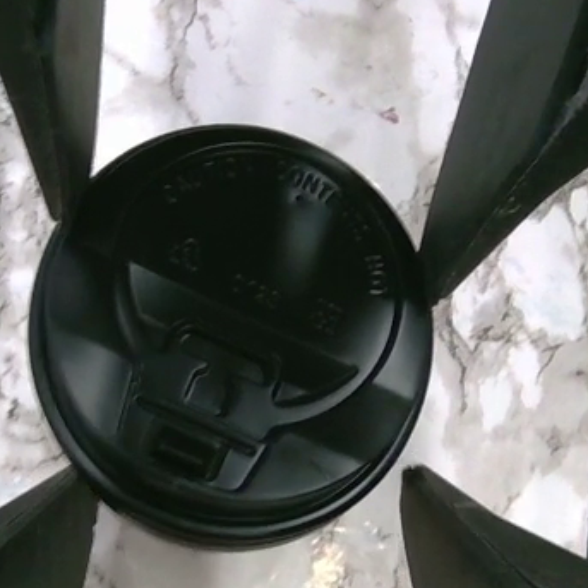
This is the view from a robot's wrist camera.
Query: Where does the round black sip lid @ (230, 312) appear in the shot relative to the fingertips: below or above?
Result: The round black sip lid @ (230, 312) appears above the fingertips in the shot.
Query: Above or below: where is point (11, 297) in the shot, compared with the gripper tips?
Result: Point (11, 297) appears above the gripper tips in the shot.
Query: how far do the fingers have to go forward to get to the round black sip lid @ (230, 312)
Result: The round black sip lid @ (230, 312) is 0.007 meters ahead.
